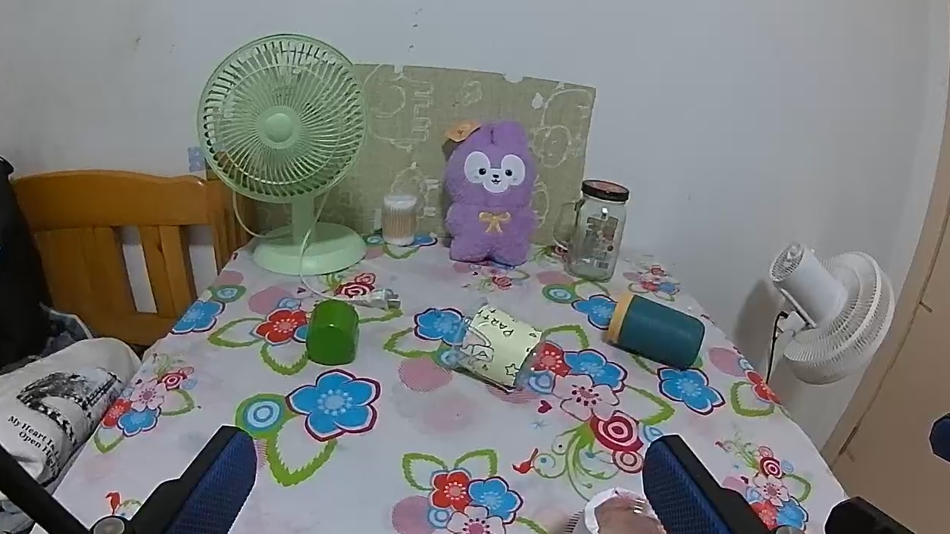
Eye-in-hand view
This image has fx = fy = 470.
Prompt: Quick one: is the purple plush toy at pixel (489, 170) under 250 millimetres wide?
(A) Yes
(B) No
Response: A

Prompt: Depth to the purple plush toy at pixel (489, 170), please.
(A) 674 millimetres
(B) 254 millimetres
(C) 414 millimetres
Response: A

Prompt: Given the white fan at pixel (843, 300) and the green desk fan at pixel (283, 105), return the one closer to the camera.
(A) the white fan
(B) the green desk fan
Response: B

